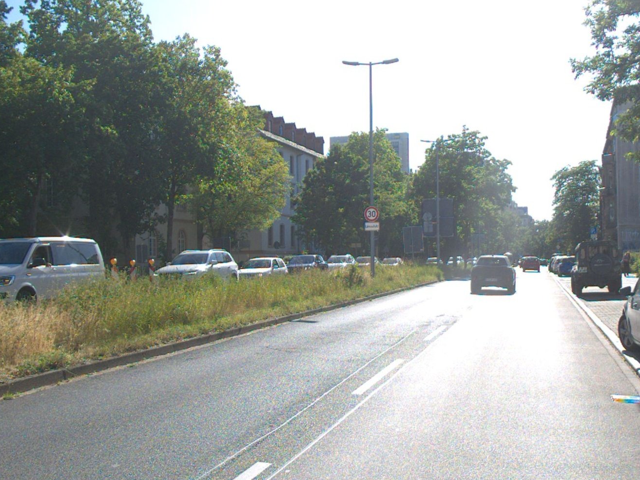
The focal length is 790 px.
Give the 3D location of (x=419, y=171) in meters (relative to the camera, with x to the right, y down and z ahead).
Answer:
(8.26, -5.43, 64.76)

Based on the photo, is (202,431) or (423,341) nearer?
(202,431)

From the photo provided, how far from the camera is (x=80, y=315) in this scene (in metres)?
11.8

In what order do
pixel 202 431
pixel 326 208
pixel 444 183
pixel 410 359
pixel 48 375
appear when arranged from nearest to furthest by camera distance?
1. pixel 202 431
2. pixel 48 375
3. pixel 410 359
4. pixel 444 183
5. pixel 326 208

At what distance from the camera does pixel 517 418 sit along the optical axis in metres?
7.43

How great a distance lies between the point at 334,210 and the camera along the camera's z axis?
74.1 meters

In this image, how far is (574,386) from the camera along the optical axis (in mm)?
9404

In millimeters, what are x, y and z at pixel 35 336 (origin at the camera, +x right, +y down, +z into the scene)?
(-3523, 1146, 10096)

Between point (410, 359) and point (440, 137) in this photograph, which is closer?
point (410, 359)

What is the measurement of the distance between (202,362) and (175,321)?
8.55 feet

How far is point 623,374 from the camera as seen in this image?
34.3 feet

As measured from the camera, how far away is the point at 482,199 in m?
75.7

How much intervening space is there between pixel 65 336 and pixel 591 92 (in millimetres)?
11935

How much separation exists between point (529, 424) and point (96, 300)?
25.9 feet

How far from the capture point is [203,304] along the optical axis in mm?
14630

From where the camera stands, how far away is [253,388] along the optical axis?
29.4 ft

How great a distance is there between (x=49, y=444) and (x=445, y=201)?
54.1 metres

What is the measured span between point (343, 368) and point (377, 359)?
26.7 inches

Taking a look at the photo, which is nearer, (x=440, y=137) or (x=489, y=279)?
(x=489, y=279)

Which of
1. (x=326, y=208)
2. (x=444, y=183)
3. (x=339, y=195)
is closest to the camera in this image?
(x=444, y=183)

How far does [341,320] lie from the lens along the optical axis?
1837 centimetres

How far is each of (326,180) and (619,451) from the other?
2741 inches

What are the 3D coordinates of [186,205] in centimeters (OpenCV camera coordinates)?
(-1101, -268, 6665)
